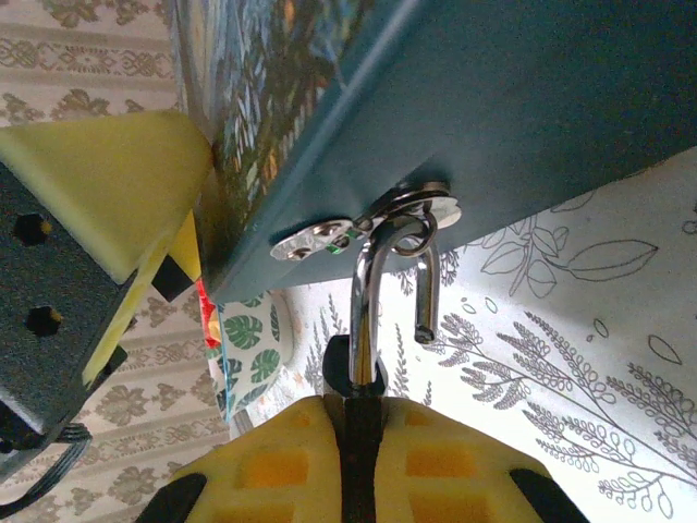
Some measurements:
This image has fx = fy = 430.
Judging by eye, the hasp located at x=327, y=238 is 80 mm from the camera.
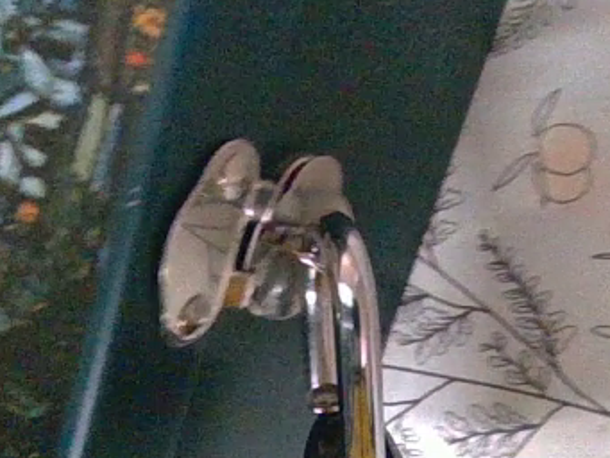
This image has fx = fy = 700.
Judging by eye, the padlock located at x=347, y=373 is 74 mm from the camera.
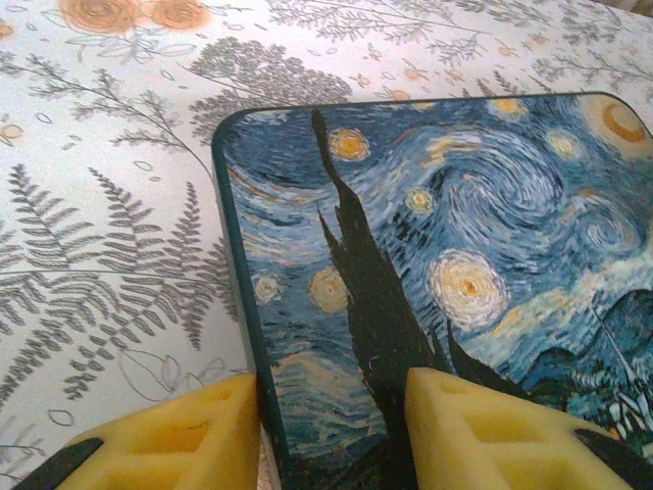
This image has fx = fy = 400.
Judging by eye, the point at x=340, y=351 is 93 mm from the camera.
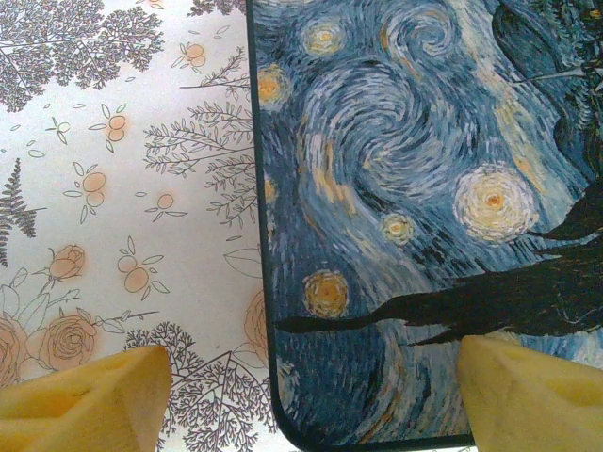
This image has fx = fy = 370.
Judging by eye, the floral table located at x=142, y=188 is 195 mm from the camera.
